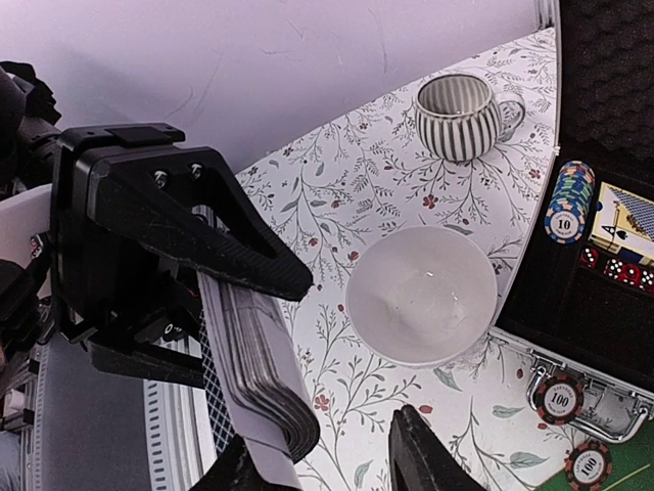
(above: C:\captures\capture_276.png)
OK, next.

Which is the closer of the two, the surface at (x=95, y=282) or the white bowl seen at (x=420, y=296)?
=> surface at (x=95, y=282)
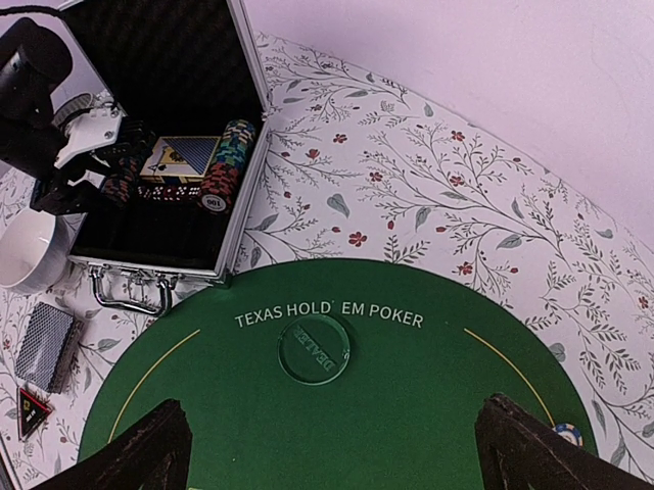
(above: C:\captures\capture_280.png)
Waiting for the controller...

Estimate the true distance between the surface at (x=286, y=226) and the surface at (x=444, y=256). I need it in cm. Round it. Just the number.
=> 16
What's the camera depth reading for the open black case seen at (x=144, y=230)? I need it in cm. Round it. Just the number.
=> 35
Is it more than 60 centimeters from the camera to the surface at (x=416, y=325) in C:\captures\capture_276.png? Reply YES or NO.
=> NO
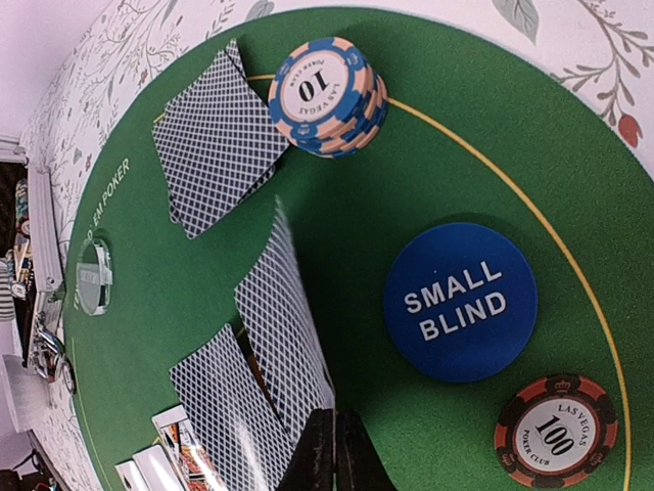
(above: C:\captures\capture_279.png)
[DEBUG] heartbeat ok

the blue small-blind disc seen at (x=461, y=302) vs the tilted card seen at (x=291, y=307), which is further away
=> tilted card
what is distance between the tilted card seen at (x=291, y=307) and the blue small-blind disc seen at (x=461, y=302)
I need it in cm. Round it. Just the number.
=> 6
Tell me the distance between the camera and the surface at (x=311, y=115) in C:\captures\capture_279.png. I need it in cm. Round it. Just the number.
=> 11
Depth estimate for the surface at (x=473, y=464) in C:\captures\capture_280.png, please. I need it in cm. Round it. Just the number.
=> 22
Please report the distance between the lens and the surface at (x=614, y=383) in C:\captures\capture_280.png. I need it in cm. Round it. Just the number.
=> 23
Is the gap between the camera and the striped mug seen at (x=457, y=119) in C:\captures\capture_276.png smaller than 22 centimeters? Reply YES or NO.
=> NO
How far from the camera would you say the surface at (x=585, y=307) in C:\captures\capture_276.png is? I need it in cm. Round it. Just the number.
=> 24
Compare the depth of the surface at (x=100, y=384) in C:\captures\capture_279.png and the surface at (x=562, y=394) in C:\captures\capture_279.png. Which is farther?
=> surface at (x=100, y=384) in C:\captures\capture_279.png
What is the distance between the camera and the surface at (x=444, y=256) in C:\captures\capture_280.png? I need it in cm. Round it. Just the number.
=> 32
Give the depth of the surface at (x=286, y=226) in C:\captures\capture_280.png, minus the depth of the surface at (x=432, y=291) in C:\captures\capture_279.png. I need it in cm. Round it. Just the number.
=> 25
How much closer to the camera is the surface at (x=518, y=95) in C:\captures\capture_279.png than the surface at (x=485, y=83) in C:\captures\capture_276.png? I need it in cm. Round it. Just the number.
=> 24
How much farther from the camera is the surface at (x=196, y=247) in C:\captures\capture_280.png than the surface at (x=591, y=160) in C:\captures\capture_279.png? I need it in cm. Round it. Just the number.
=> 25
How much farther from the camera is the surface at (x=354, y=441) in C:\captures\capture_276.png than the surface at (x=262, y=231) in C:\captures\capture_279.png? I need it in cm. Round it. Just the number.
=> 13
